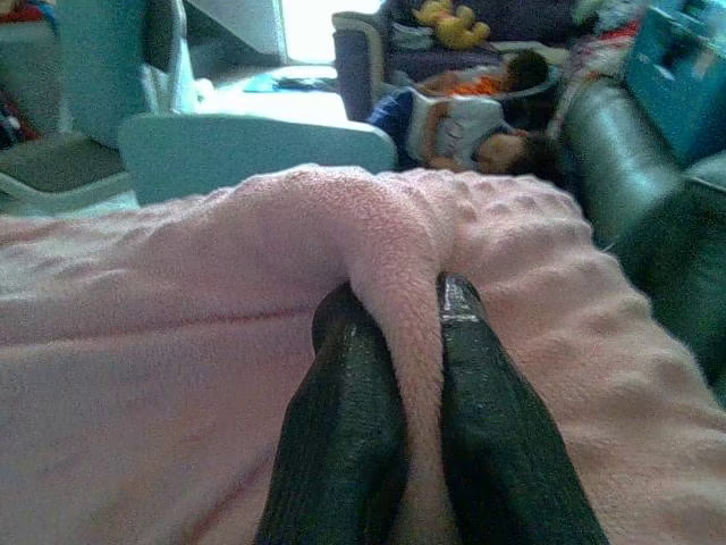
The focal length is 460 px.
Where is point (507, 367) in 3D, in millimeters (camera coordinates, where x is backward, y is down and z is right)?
(-65, 14, 21)

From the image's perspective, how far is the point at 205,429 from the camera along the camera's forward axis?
0.327 feet

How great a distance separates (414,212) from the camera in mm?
84

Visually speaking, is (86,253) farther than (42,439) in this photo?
Yes

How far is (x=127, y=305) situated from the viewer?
0.113 m

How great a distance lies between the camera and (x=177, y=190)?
58.3cm

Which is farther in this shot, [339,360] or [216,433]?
[216,433]

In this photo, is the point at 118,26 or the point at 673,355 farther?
the point at 118,26

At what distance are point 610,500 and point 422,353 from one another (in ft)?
0.160

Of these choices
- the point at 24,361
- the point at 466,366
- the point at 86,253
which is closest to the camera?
the point at 466,366

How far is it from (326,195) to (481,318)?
38mm

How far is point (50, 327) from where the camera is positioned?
0.113 m

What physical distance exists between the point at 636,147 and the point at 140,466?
1048mm

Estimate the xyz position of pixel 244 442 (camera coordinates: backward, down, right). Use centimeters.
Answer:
(-9.5, 3.6, -2.4)

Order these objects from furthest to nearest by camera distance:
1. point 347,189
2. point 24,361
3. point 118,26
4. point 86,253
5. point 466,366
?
point 118,26 → point 86,253 → point 24,361 → point 347,189 → point 466,366

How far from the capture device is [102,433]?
4.01 inches

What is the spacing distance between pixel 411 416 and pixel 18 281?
5.23 inches

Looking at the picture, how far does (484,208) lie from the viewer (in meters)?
0.150

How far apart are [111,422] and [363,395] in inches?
2.85

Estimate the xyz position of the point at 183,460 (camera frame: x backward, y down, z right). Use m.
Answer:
(-0.096, 0.040, -0.037)

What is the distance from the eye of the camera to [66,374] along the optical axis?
10.7 centimetres

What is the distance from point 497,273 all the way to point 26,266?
5.66 inches

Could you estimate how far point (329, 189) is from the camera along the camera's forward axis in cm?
9.0
